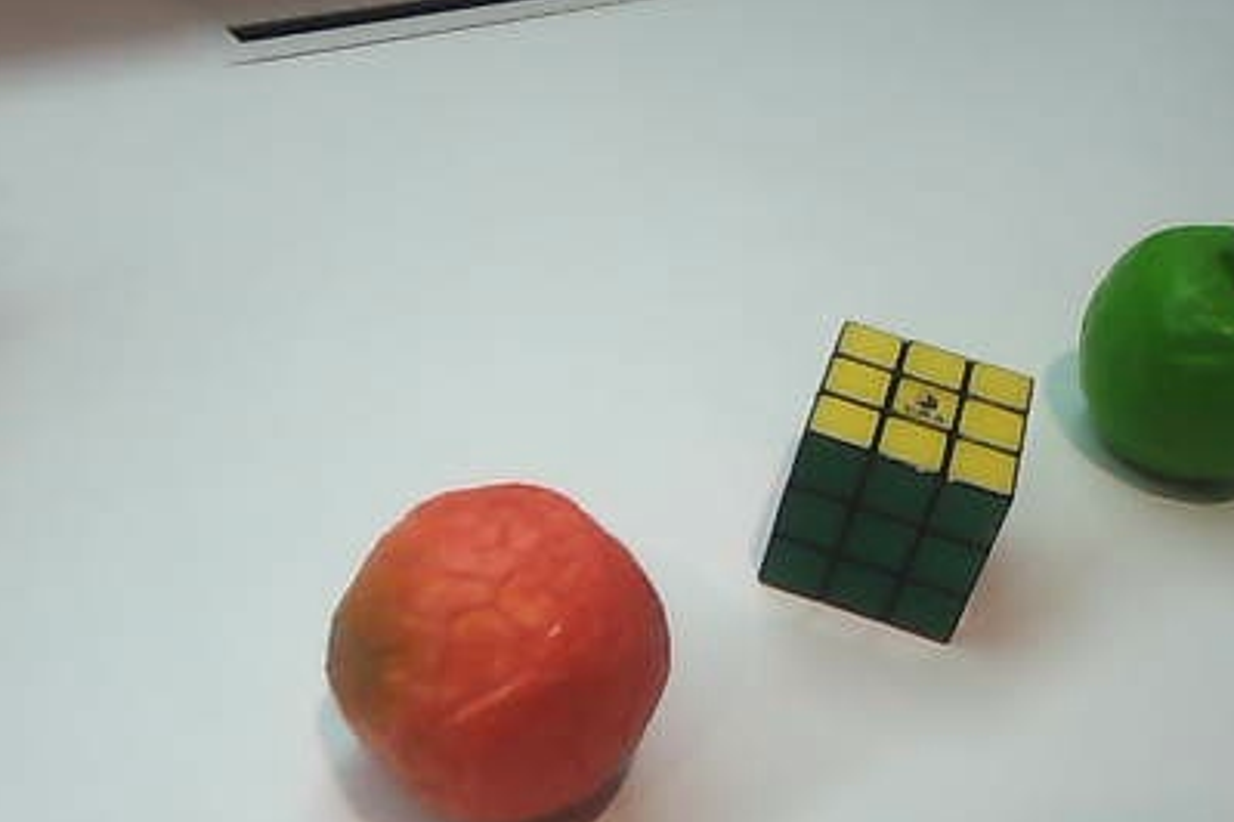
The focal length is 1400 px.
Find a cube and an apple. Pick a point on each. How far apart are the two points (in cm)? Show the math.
Cube: pixel (904, 465), depth ≈ 36.2 cm
Apple: pixel (1213, 335), depth ≈ 42.5 cm
Difference in the image plane ≈ 11.0 cm
Depth difference = 42.5 - 36.2 = 6.3 cm
Distance = √(difference in the image plane² + depth difference²) = √(11.0² + 6.3²) = 12.7 cm
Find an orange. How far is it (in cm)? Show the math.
Position in the image: (499, 628)
Opposite edges: (384, 536), (620, 772)
Apparent size = √((620 - 384)² + (772 - 536)²) = 334 px
Real size ≈ 7.3 cm
Distance from the camera = focal length · real size / apparent size = 1400 · 7.3 / 334 = 30.6 cm
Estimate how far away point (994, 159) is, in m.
0.62
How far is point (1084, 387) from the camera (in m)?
0.47
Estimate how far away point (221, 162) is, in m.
0.51
